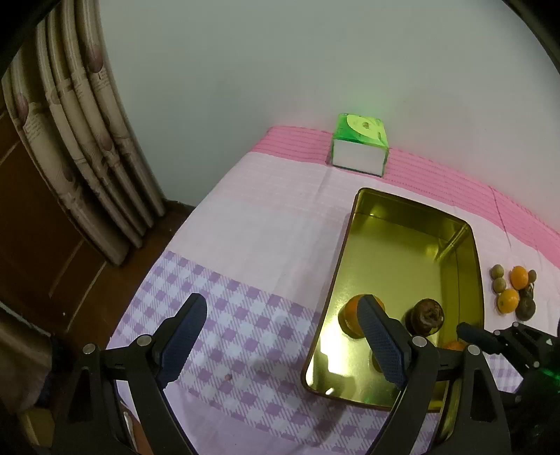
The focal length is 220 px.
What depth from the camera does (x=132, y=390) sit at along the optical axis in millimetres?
41

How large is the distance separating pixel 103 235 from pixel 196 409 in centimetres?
90.0

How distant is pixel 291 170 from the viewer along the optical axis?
1.165 feet

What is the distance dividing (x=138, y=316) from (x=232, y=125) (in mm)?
512

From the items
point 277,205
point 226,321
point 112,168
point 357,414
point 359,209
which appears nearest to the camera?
point 357,414

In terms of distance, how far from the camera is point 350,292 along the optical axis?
8.66 inches

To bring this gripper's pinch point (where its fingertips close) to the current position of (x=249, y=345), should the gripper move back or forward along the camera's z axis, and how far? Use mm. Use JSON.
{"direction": "forward", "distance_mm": 60}

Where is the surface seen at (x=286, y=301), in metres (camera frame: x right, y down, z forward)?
(0.006, 0.068, 0.218)

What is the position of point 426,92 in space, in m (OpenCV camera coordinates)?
(0.281, -0.279, 0.274)

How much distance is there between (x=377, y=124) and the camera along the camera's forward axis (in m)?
0.34

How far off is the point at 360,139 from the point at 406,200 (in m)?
0.13

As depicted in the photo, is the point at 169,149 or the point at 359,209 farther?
the point at 169,149

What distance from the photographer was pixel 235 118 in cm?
50.1

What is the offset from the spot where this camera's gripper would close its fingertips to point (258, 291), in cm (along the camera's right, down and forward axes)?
(-2.3, 2.5, 9.5)

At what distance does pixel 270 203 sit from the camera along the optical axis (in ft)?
1.01

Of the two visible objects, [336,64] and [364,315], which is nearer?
[364,315]

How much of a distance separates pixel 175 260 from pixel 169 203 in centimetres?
89.9

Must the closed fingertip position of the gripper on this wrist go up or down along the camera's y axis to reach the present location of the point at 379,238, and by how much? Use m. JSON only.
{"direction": "up", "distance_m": 0.031}

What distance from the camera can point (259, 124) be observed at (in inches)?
19.51

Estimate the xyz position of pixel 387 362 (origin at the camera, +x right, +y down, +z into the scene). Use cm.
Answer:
(4.4, 5.2, 6.9)

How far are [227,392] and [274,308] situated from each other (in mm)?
102

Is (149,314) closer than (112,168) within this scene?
Yes

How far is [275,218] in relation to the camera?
28.9 cm

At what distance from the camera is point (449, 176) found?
343 millimetres

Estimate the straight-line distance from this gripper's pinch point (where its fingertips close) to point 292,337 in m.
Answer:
0.09

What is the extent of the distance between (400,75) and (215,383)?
1.789 ft

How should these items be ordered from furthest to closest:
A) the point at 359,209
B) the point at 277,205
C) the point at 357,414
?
the point at 277,205 → the point at 359,209 → the point at 357,414
